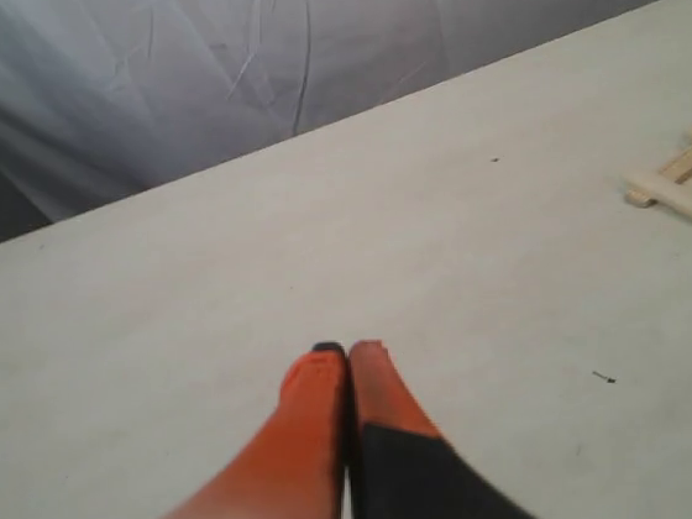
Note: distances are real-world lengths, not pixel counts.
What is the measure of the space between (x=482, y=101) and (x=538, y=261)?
0.885 ft

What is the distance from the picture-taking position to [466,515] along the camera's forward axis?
6.6 cm

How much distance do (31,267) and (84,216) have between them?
83 millimetres

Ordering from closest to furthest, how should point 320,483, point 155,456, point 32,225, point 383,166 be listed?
point 320,483
point 155,456
point 383,166
point 32,225

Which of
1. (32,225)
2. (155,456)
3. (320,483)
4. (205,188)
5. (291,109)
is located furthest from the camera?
(32,225)

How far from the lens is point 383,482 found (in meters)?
0.073

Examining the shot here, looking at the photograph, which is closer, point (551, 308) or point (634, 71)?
point (551, 308)

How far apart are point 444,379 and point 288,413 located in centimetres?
29.9

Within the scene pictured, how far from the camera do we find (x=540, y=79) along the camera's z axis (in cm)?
65.1

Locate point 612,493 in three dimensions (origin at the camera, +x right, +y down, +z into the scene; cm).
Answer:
(12.7, 11.1, 30.1)

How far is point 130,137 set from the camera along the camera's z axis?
81.0 centimetres

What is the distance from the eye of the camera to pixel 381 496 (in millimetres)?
70

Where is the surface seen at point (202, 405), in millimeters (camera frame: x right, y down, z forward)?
(-95, 96, 407)

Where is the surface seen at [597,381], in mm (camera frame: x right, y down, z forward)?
(142, 68, 351)

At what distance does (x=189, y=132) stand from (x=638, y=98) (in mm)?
541

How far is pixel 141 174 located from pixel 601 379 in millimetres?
697

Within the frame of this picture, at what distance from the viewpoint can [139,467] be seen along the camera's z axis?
0.382 metres

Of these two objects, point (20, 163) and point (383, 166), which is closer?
point (383, 166)

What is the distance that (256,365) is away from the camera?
42.4 cm

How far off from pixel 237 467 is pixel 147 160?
82.2 cm

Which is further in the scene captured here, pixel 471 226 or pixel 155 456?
pixel 471 226

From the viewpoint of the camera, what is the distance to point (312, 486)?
2.81 inches

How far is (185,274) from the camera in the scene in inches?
20.76
